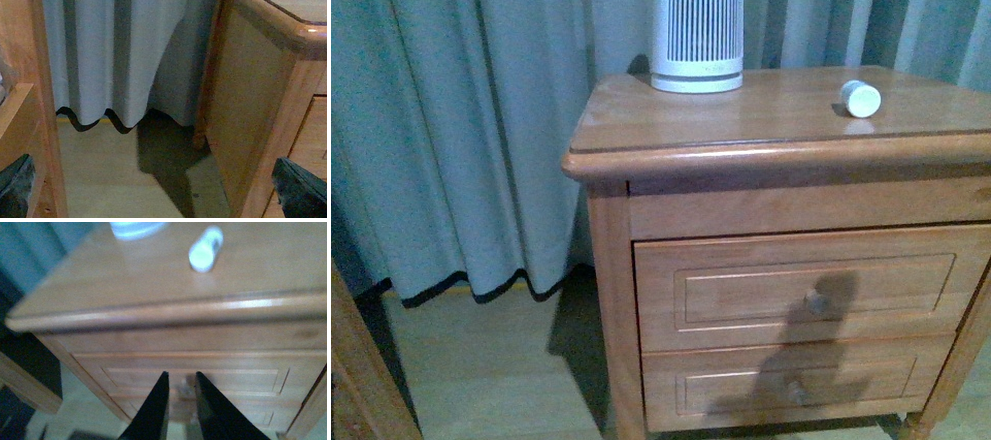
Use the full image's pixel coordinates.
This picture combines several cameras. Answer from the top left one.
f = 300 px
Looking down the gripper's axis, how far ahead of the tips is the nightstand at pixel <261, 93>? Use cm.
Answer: About 31.4 cm.
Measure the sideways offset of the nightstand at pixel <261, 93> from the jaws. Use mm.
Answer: 193 mm to the right.
